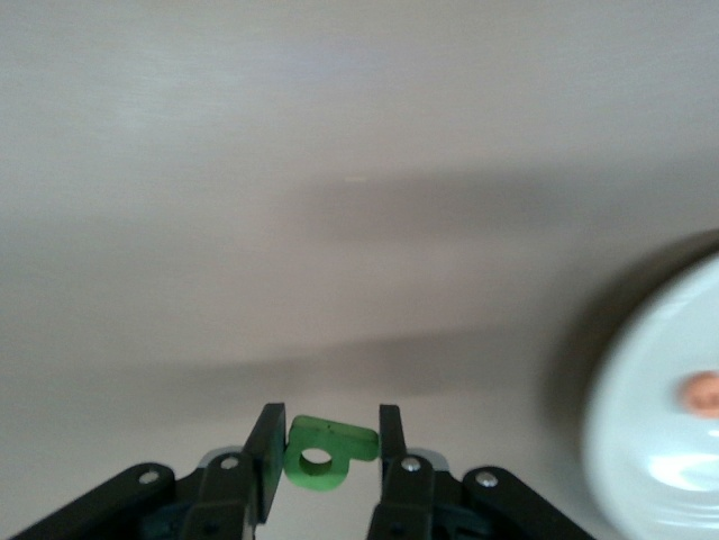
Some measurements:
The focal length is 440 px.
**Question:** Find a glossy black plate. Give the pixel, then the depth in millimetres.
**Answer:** I can't spot any glossy black plate.

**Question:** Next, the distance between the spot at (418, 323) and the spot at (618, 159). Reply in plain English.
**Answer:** Somewhere around 122 millimeters.

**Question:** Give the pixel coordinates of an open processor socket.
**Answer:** I'd need a view that shows the open processor socket, and this one doesn't.

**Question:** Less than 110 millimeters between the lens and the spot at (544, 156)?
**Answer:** no

